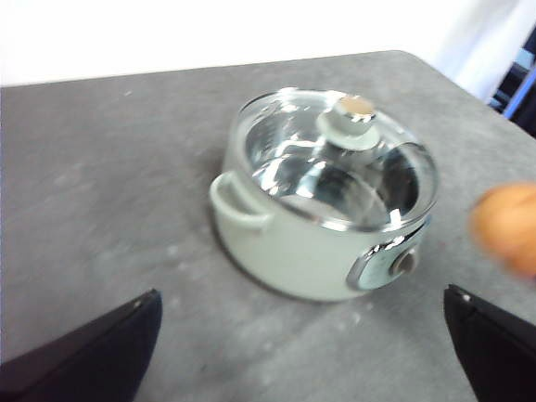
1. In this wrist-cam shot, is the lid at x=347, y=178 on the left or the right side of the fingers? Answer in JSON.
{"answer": "right"}
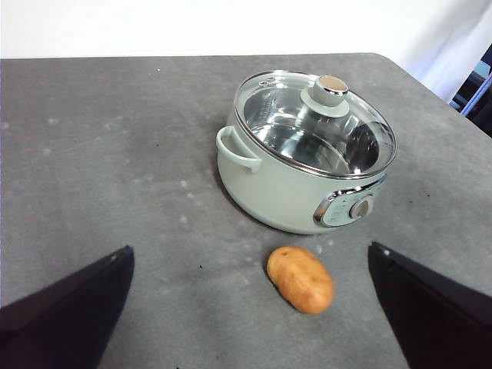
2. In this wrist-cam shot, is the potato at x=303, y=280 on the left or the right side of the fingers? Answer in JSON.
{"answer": "right"}
